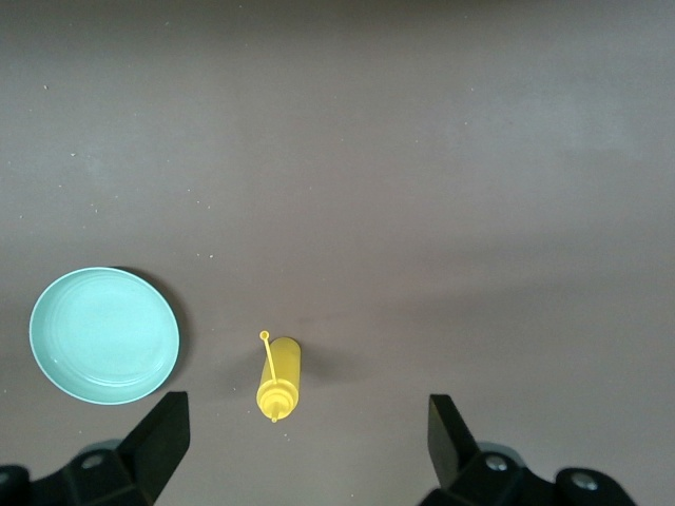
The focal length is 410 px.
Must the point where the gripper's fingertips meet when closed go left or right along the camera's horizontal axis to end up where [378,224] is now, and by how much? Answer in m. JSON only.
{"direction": "right", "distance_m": 0.064}

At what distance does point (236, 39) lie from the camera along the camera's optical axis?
52.8 cm

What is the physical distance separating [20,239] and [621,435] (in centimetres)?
95.6

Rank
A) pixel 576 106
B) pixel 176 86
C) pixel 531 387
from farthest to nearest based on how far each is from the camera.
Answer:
pixel 531 387, pixel 576 106, pixel 176 86

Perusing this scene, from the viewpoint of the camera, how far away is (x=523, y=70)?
557mm

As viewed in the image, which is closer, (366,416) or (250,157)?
(250,157)

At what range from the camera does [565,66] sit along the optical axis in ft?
1.837

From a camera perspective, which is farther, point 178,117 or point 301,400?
point 301,400

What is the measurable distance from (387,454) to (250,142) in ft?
1.685

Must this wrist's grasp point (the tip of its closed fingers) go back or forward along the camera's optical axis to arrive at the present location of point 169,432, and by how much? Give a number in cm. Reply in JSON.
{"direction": "back", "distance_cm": 3.2}

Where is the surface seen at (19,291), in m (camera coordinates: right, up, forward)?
(-0.447, -0.051, 0.563)

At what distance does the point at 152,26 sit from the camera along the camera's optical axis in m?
0.519

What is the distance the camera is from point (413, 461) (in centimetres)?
64.4

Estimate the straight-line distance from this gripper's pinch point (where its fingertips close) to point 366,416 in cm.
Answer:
50.2

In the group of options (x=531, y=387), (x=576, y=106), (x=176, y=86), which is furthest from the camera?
(x=531, y=387)

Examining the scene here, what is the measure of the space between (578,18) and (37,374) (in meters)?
0.910

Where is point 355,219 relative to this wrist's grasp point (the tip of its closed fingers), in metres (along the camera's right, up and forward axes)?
(0.033, 0.109, 0.411)

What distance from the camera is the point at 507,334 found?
618mm

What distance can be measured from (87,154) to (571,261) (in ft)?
2.299

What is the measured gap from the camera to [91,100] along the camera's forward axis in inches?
20.81

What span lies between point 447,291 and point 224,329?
0.331 meters

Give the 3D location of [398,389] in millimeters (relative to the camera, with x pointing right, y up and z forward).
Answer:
(88, -206, 622)

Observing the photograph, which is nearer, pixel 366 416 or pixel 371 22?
pixel 371 22

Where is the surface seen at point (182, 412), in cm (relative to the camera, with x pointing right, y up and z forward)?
(-5.5, -5.5, 14.2)

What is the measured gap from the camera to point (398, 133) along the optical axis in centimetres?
56.0

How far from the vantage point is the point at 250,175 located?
55.7cm

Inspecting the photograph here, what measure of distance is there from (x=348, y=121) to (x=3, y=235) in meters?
0.494
